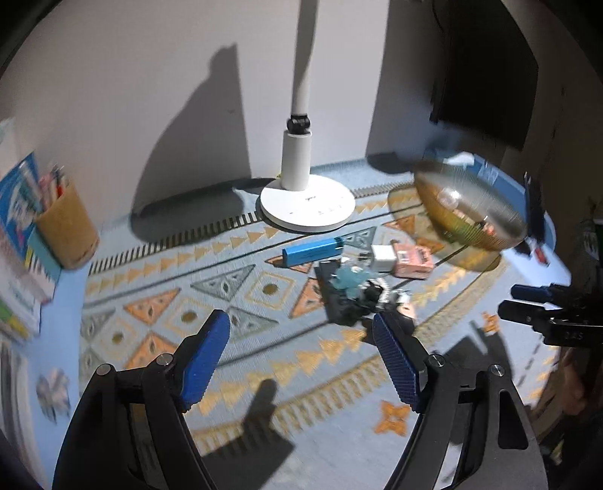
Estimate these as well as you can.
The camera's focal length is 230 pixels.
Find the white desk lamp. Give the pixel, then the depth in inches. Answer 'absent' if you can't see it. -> column 307, row 205, 14 inches
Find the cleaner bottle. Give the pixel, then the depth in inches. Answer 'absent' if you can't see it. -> absent
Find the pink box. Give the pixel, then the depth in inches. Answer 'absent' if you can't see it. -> column 413, row 261, 11 inches
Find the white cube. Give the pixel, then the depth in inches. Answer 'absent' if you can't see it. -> column 383, row 257, 11 inches
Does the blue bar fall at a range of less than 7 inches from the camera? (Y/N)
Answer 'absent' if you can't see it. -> N.
